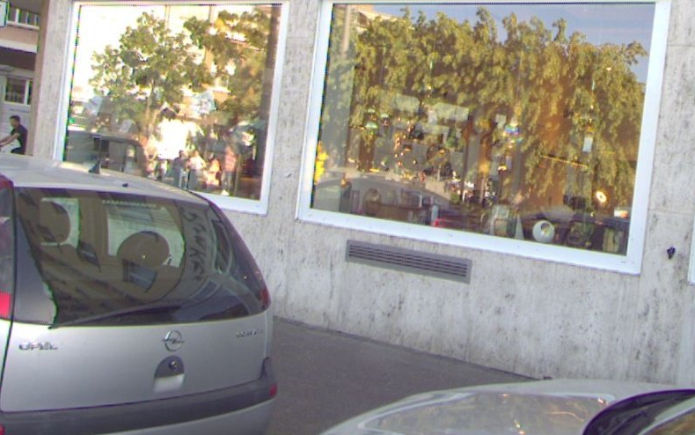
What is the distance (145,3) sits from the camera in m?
9.42

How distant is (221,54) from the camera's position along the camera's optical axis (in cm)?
1548

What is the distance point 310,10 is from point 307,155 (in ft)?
4.21

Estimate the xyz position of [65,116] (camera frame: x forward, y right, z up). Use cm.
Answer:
(1016, -311, 109)

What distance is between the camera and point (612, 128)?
22.5m

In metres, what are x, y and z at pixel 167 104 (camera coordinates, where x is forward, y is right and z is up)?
(11.38, -2.24, 1.39)

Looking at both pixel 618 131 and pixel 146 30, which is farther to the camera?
pixel 618 131

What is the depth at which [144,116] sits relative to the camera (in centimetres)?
1016

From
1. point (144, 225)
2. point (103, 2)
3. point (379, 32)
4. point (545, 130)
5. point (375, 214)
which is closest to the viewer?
point (144, 225)

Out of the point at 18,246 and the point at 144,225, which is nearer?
the point at 18,246

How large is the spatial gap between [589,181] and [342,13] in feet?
53.6

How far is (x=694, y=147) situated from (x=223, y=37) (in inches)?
432

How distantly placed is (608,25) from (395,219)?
511 cm

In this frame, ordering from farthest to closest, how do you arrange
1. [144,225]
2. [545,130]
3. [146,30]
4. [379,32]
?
[379,32]
[545,130]
[146,30]
[144,225]

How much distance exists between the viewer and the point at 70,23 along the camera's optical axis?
401 inches

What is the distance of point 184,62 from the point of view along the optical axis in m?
11.5

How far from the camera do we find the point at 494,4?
690cm

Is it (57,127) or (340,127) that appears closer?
(340,127)

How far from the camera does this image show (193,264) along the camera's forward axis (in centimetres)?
397

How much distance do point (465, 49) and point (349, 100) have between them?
28.8 feet

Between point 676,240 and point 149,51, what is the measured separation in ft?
24.0

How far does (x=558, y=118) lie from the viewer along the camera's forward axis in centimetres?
1207

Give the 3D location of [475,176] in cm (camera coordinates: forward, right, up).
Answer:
(2158, 325, 98)
